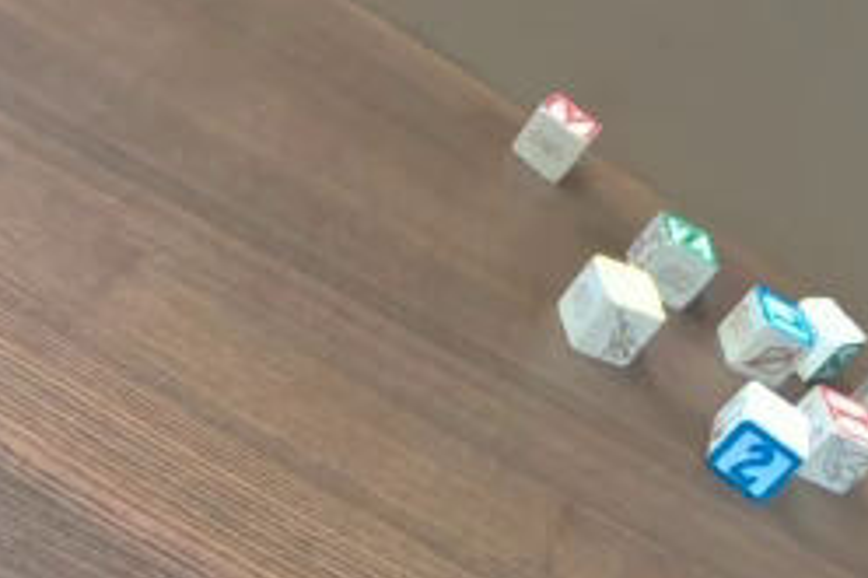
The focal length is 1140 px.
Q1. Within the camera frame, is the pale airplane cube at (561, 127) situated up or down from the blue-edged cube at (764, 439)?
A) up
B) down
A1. A

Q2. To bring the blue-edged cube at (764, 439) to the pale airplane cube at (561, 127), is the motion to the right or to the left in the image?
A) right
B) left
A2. B

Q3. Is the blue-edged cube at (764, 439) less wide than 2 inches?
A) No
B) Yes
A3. B

